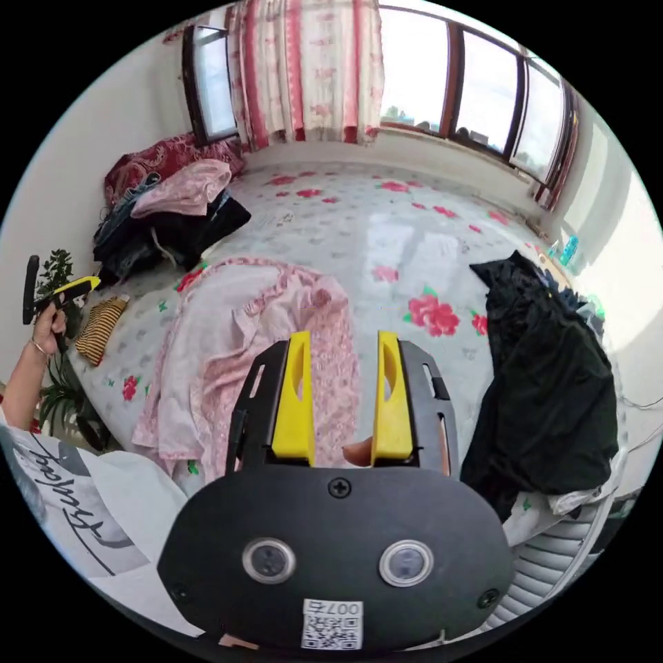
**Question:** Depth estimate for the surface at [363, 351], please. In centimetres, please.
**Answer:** In camera coordinates, the surface at [363, 351] has a depth of 36.9 centimeters.

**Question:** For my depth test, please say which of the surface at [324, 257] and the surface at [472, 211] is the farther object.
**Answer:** Depth comparison of the surface at [324, 257] and the surface at [472, 211]: the farther is the surface at [472, 211].

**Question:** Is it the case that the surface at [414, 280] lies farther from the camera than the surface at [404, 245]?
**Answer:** no

